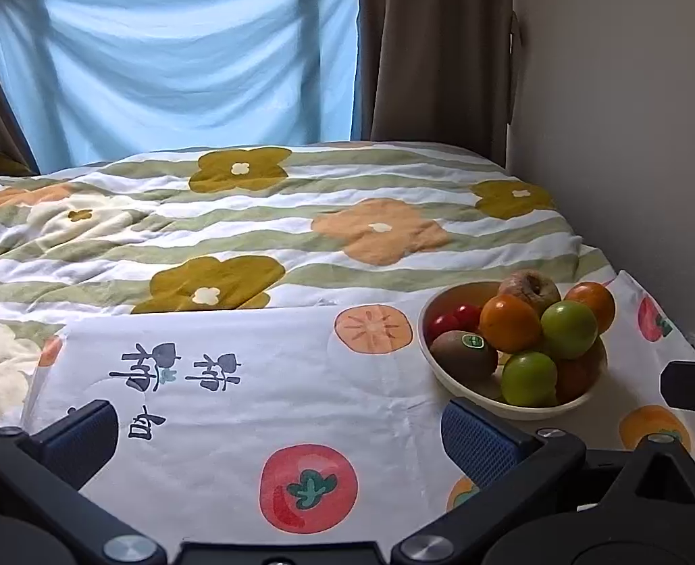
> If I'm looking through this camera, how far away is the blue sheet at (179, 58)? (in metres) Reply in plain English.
It's about 1.51 m away.
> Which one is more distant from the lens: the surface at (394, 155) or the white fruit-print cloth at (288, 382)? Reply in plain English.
Probably the surface at (394, 155).
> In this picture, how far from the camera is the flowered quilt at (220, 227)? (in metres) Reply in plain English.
Estimated at 1.08 m.
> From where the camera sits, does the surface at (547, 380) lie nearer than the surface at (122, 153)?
Yes.
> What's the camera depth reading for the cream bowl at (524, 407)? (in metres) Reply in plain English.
The depth is 0.40 m.
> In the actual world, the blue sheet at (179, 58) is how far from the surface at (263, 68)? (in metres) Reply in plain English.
0.29 m
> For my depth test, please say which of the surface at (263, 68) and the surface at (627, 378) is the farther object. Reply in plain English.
The surface at (263, 68), by depth.
